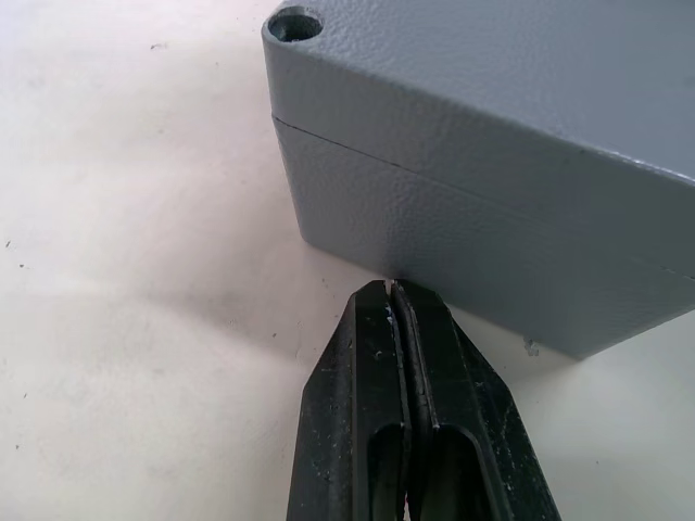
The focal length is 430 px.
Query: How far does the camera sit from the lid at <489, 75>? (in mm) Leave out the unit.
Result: 55
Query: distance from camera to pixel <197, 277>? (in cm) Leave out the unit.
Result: 9.9
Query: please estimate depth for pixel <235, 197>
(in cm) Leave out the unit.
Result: 10.9
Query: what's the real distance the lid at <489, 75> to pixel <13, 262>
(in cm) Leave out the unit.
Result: 11.2
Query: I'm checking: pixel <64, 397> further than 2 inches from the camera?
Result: Yes
